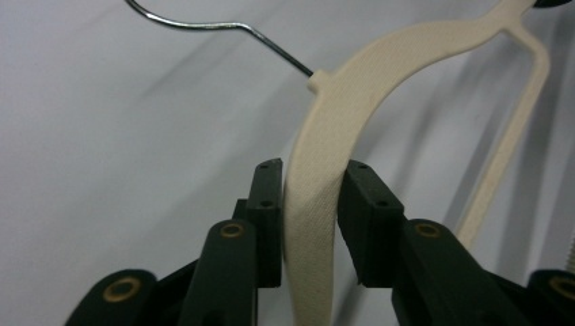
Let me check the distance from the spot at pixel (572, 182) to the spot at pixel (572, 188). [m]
0.003

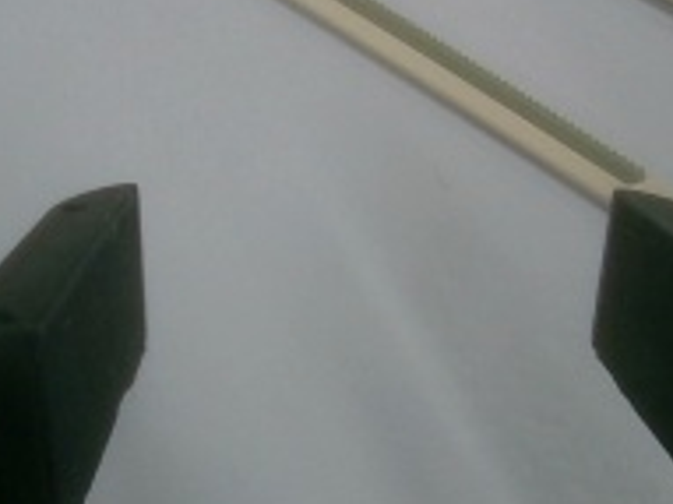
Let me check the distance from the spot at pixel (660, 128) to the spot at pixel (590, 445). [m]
0.079

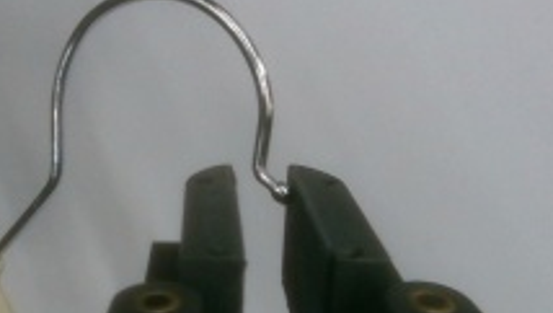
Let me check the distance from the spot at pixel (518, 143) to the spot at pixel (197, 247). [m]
0.245

